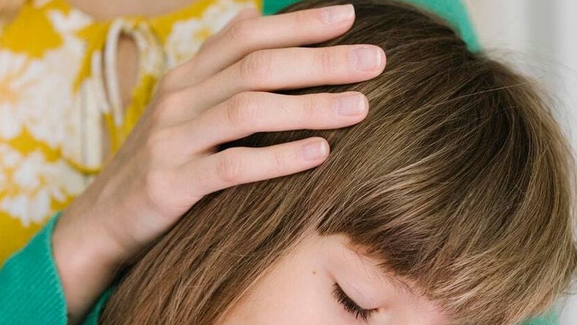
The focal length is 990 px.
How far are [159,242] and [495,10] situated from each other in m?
3.10

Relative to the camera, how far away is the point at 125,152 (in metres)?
0.85

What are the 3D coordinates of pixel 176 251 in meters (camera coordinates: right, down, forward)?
(-0.10, 0.08, 0.86)

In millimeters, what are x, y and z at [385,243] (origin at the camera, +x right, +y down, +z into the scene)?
(83, 71, 867)

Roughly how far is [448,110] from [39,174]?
1.44ft

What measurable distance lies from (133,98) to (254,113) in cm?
34

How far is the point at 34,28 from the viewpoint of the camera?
1.14m

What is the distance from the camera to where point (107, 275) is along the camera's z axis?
857mm

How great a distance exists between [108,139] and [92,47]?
11cm

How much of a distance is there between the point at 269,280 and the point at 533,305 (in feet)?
0.81

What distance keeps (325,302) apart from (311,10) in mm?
249

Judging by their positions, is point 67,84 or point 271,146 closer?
point 271,146

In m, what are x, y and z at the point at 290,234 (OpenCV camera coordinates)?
(0.00, 0.06, 0.86)

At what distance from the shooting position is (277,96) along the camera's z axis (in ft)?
2.54

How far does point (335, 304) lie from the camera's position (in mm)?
869

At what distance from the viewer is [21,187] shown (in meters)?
1.05

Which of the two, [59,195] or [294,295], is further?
[59,195]

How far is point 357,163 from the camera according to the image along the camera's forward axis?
87cm

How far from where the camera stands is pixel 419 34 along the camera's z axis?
0.96 meters

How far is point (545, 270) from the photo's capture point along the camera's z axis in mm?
928

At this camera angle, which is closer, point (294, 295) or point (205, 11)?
point (294, 295)
